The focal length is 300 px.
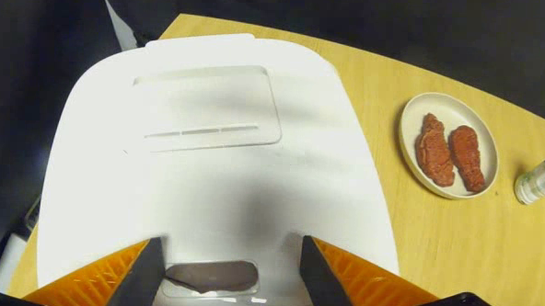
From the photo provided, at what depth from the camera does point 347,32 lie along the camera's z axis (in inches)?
21.96

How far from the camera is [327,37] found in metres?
0.59

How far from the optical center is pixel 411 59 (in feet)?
1.81

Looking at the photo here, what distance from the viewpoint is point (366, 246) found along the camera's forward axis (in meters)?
0.17

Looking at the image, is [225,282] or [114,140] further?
[114,140]

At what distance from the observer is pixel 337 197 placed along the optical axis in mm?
181

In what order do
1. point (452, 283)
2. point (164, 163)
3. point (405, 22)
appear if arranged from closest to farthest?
point (164, 163)
point (452, 283)
point (405, 22)

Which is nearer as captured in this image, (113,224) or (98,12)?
(113,224)

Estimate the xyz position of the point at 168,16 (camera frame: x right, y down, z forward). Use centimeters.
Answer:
(-30.4, -47.4, 76.4)

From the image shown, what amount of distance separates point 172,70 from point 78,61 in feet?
2.38

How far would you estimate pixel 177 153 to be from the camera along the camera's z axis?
187 mm

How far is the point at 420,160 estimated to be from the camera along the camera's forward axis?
0.40 metres

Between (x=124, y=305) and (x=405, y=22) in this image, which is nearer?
(x=124, y=305)

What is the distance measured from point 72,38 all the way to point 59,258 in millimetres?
791

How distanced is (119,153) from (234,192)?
3.35 inches

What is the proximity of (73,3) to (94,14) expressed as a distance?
106 mm

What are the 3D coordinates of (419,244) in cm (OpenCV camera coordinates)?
(20.4, 14.4, 35.1)

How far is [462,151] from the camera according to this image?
407 mm

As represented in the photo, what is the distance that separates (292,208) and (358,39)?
52.5cm

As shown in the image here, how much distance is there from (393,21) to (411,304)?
0.56 meters

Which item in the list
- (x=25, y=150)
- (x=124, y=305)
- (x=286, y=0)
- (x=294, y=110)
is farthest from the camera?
(x=25, y=150)

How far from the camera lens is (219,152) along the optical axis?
190 mm

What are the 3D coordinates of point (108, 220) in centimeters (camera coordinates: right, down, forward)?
(-10.0, 5.0, 15.8)
